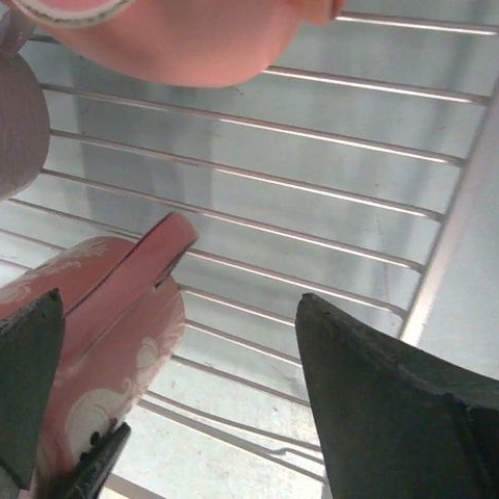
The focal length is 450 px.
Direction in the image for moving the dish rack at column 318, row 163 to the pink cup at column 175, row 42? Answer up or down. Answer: up
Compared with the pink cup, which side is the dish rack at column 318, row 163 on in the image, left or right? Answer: right
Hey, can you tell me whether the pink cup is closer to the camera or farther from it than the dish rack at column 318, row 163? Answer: closer
